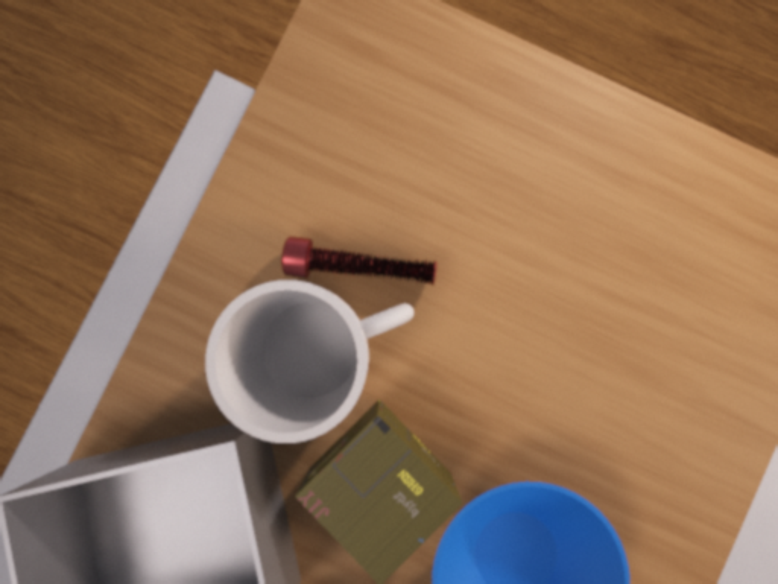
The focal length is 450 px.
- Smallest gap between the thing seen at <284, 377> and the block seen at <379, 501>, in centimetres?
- roughly 1.4 centimeters
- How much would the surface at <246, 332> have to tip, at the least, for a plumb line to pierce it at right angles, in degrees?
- roughly 86 degrees
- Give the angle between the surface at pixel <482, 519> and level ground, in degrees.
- roughly 46 degrees
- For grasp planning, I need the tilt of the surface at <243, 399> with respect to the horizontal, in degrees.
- roughly 88 degrees
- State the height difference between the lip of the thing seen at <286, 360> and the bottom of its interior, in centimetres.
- roughly 6.8 centimeters
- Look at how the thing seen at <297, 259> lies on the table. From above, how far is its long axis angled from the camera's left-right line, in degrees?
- roughly 7 degrees
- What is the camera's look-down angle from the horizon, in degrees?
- roughly 87 degrees
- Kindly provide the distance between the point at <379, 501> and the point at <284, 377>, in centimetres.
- roughly 9.6 centimeters
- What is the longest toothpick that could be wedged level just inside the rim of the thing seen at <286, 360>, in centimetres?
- roughly 7.0 centimeters
